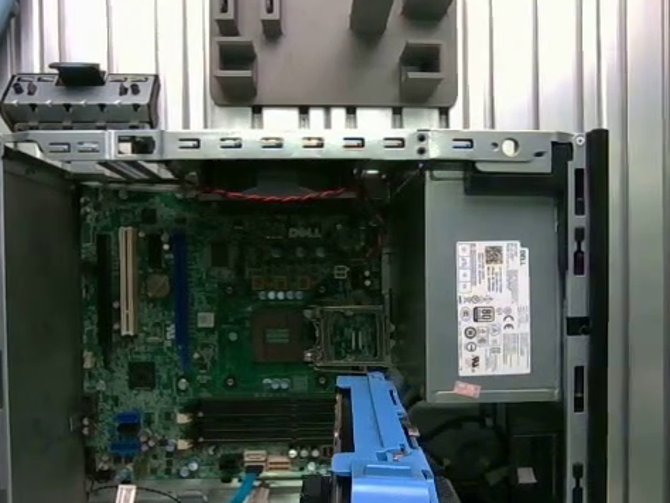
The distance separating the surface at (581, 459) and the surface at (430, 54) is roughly 0.32 metres.
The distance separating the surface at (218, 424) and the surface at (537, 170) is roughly 0.31 metres.
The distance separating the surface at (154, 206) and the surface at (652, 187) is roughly 0.43 metres.
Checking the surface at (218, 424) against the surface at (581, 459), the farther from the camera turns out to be the surface at (218, 424).
